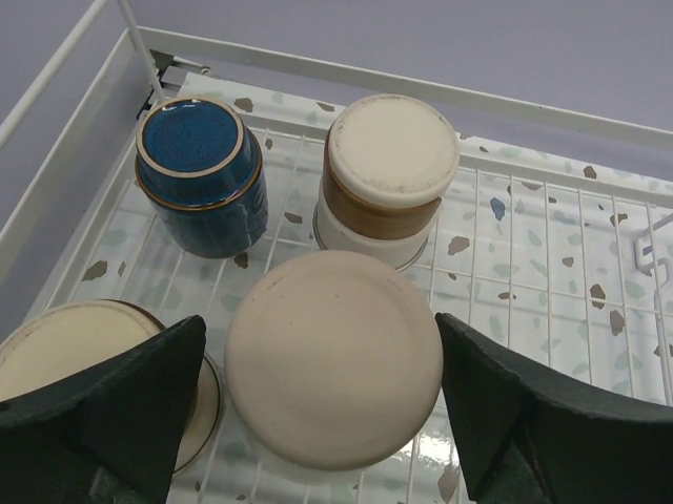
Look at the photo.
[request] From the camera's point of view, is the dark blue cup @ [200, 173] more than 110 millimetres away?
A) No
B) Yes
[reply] B
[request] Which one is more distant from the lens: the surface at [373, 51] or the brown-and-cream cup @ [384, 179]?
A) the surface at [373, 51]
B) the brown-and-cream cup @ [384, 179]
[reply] A
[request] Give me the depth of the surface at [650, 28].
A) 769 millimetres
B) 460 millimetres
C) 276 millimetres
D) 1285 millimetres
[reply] C
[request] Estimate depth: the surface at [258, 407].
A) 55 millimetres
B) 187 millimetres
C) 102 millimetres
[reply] C
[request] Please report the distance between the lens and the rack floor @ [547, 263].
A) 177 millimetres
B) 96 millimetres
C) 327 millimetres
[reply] C
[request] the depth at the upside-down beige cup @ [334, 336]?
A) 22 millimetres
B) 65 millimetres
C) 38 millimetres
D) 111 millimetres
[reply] D
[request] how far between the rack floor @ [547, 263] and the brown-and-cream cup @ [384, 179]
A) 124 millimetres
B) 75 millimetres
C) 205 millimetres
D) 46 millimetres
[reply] C
